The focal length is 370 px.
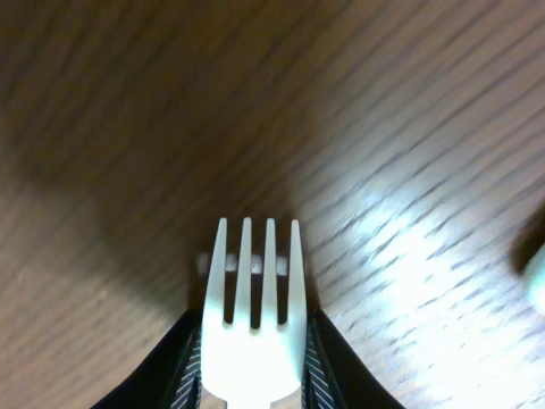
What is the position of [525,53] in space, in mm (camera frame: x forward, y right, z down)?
(66, 44, -26)

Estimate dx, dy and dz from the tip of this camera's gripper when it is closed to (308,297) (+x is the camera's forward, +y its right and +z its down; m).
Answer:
(-0.002, 0.015, -0.011)

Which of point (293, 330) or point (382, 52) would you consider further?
point (293, 330)

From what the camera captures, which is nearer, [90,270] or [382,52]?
[382,52]

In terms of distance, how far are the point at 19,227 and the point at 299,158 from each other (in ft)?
0.216

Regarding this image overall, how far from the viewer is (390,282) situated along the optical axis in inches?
3.56

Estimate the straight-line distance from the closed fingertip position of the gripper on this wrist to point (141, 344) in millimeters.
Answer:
32

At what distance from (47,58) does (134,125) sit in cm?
1.9

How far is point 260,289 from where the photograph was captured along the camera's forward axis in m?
0.088

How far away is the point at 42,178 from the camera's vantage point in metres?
0.076

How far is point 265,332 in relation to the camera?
87mm

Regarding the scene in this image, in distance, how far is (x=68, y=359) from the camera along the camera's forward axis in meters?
0.103

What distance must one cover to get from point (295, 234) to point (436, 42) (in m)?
0.045

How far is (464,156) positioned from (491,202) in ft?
0.043

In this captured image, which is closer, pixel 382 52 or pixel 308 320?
pixel 382 52

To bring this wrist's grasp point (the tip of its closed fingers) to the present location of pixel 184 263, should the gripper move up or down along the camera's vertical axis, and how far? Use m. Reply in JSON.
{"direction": "up", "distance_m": 0.020}

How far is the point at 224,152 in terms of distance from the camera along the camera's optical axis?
74mm

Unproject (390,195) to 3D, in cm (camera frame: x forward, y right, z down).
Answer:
(7.9, 2.5, -0.2)

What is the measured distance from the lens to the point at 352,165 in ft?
0.248

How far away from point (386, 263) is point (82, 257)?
72 mm

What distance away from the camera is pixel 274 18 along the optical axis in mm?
62

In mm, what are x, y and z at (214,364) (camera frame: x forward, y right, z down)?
(87, -14, 38)

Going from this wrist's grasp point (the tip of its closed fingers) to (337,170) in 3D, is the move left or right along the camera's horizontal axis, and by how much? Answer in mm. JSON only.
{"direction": "right", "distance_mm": 19}

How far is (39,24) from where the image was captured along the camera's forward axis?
0.061 m

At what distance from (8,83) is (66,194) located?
2.4 cm
